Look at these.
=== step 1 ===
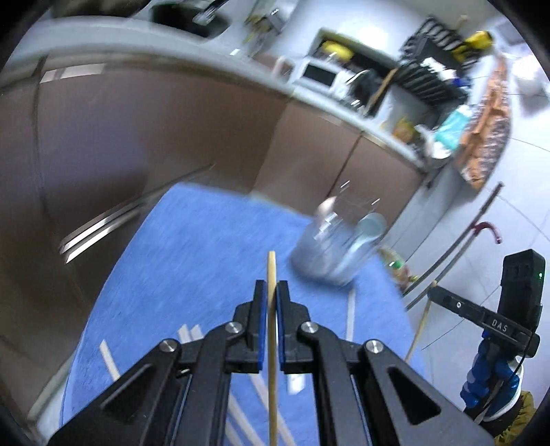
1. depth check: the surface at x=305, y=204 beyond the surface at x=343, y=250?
yes
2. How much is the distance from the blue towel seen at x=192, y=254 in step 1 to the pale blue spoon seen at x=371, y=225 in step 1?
32.0 centimeters
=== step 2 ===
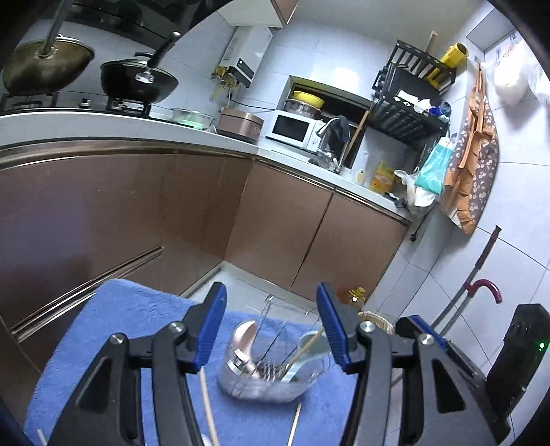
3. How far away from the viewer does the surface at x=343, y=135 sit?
119.4 centimeters
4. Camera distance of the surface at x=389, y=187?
129.7 centimeters
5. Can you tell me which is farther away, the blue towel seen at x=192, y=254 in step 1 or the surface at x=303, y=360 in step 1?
the blue towel seen at x=192, y=254 in step 1
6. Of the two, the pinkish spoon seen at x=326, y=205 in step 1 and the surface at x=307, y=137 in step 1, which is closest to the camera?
the pinkish spoon seen at x=326, y=205 in step 1
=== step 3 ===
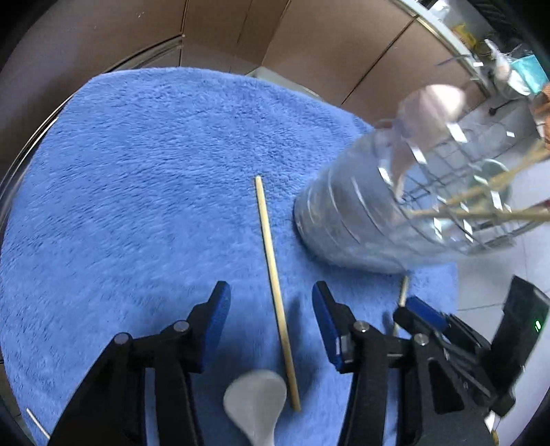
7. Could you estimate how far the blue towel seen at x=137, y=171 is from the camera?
13.6 centimeters
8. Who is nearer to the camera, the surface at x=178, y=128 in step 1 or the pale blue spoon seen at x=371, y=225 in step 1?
the pale blue spoon seen at x=371, y=225 in step 1
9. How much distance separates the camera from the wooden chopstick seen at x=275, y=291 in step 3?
14.4 centimeters
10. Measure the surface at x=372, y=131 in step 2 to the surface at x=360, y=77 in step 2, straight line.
48.1 centimeters
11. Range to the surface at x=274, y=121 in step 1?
102.4 centimeters
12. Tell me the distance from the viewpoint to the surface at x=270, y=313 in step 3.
14.0 centimeters
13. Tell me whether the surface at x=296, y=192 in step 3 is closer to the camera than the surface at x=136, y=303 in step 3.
no
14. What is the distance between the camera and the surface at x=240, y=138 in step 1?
78.5 centimeters
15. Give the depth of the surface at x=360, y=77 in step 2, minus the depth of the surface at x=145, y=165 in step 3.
108.1 centimeters
